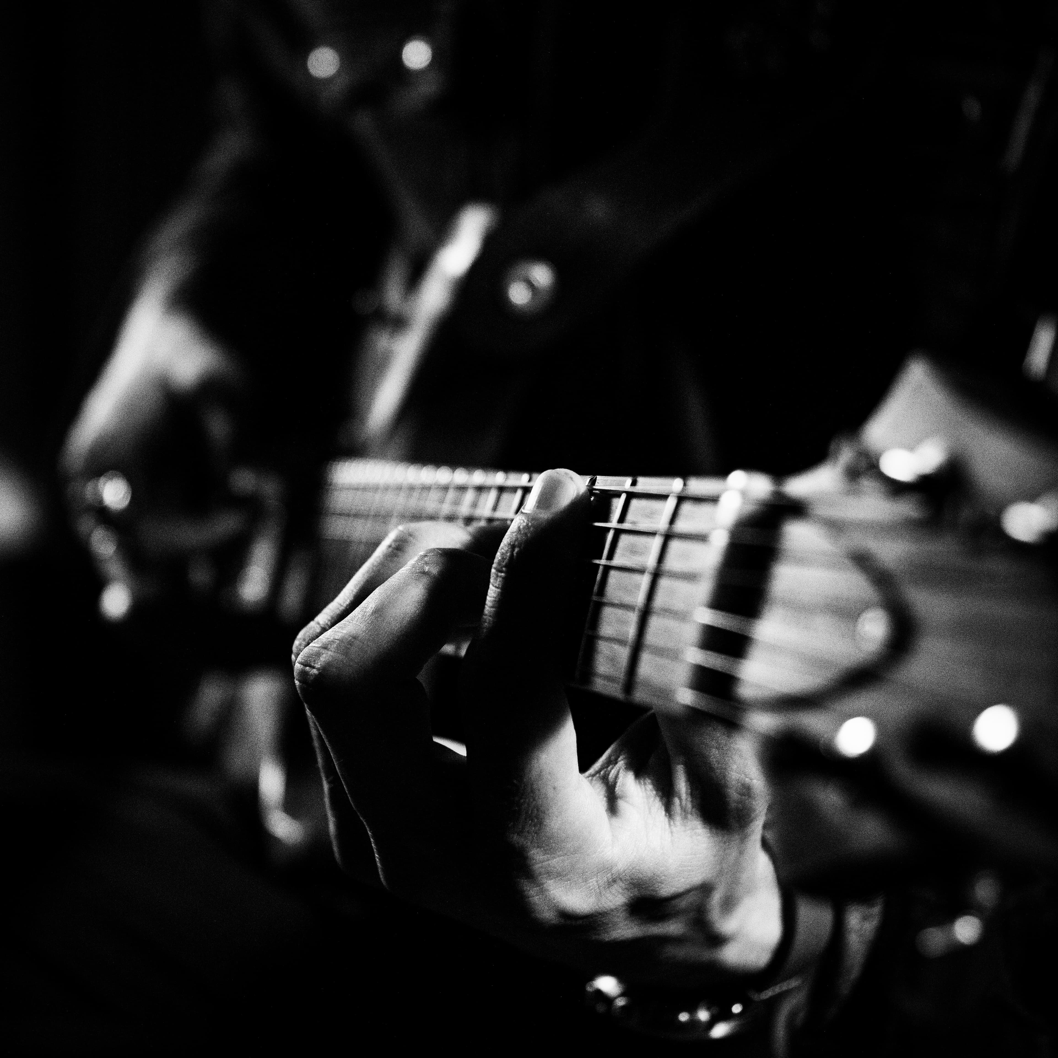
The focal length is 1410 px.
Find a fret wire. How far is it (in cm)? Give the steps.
Pixel: (648, 586)
Opposite edges: (625, 692), (676, 478)
Span in the image = √((676 − 625)² + (692 − 478)²) = 220 px
Real span ≈ 4.3 cm
Depth = focal length × real span ÷ span in the image = 1410 × 4.3 ÷ 220 = 27.6 cm
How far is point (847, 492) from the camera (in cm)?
26.0
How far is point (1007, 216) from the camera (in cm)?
33.5
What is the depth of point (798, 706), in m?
0.256
